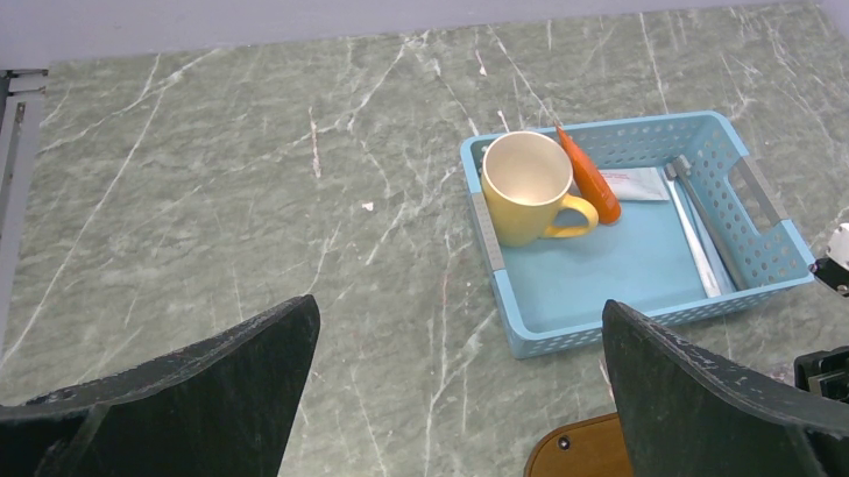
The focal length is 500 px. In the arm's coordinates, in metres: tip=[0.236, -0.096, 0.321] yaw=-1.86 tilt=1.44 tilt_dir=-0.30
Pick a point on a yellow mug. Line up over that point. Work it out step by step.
Yellow mug: pixel (525, 184)
Spot straight below the gripper: (420, 469)
Offset right in the picture: about 0.077 m
Offset up in the picture: about 0.233 m
Picture right, in the arm's axes = (cos(yaw), sin(yaw)) = (cos(-1.86), sin(-1.86)) = (-0.285, -0.958)
Picture up, in the arm's axes = (-sin(yaw), cos(yaw)) = (0.958, -0.285)
Move = offset right * picture right + offset up * picture up = 0.077 * (-0.285, -0.958) + 0.233 * (0.958, -0.285) = (0.201, -0.140) m
New position = tip + move = (0.236, -0.096) + (0.201, -0.140) = (0.437, -0.236) m
Distance to move = sqrt(0.201^2 + (-0.140)^2) = 0.245 m
Lined up to begin with (within 0.02 m)? 0.245 >= 0.02, so no
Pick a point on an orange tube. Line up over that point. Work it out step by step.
Orange tube: pixel (593, 179)
Spot straight below the gripper: (420, 469)
Offset right in the picture: about 0.138 m
Offset up in the picture: about 0.238 m
Picture right, in the arm's axes = (cos(yaw), sin(yaw)) = (cos(-1.86), sin(-1.86)) = (-0.285, -0.958)
Picture up, in the arm's axes = (-sin(yaw), cos(yaw)) = (0.958, -0.285)
Move = offset right * picture right + offset up * picture up = 0.138 * (-0.285, -0.958) + 0.238 * (0.958, -0.285) = (0.189, -0.200) m
New position = tip + move = (0.236, -0.096) + (0.189, -0.200) = (0.425, -0.296) m
Distance to move = sqrt(0.189^2 + (-0.200)^2) = 0.275 m
Lined up to begin with (within 0.02 m)? 0.275 >= 0.02, so no
